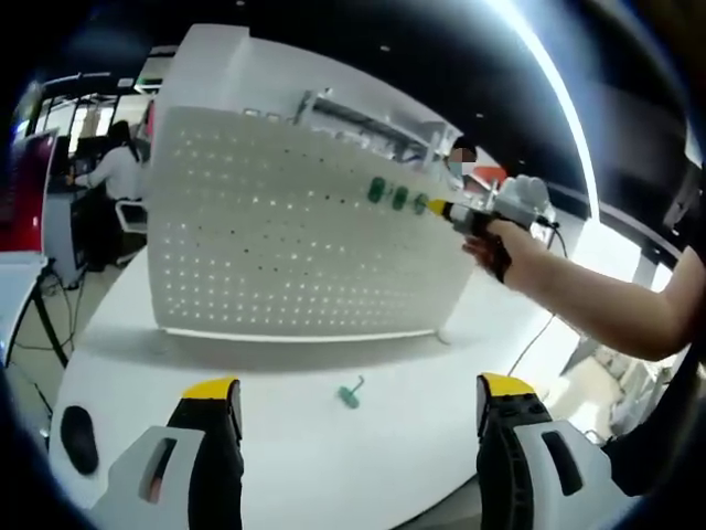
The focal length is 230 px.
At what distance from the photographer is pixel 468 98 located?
223.6 centimetres

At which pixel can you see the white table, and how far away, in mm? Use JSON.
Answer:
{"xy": [276, 442], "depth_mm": 239}

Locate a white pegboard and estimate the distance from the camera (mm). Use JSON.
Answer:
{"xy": [276, 243], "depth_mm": 342}

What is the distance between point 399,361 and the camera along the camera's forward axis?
48.8 cm

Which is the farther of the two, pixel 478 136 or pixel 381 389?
pixel 478 136

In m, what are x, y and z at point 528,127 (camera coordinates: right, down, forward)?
(2.452, -2.026, 2.185)

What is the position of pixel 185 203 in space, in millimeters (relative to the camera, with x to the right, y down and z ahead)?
(-237, -92, 254)

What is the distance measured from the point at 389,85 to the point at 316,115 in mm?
1182

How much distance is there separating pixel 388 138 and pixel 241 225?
301.4 cm

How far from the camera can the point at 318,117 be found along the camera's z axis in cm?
224.8

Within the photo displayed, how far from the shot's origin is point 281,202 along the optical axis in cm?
31.6

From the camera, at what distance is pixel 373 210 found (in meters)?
0.38

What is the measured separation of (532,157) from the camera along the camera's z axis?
285.6 centimetres

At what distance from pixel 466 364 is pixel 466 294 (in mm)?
636

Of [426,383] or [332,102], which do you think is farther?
[332,102]

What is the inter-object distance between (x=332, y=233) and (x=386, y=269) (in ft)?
0.46

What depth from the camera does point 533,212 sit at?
0.24 m

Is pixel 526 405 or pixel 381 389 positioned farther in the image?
pixel 381 389

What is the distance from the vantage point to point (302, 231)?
351mm
